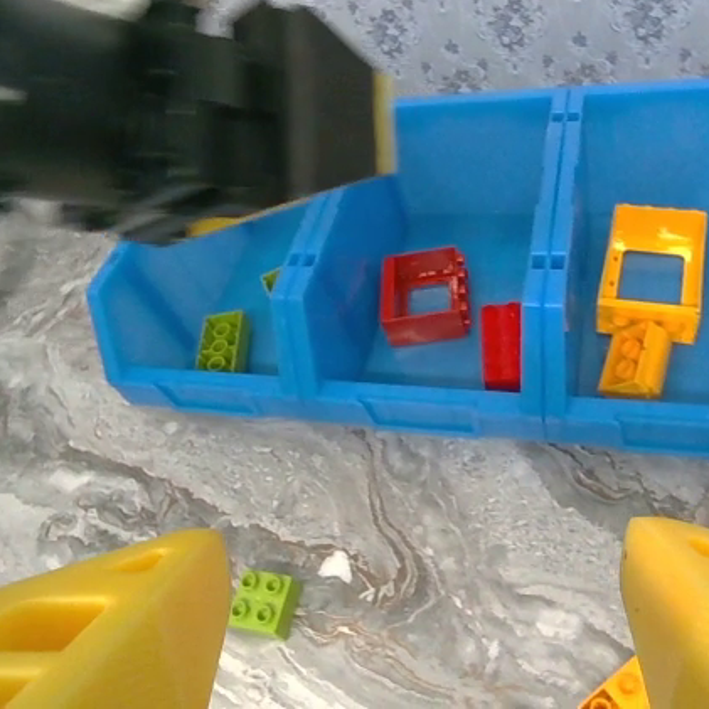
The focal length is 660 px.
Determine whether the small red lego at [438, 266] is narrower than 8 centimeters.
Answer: Yes.
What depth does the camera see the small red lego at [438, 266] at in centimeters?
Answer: 51.1
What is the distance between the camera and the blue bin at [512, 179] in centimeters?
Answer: 53.1
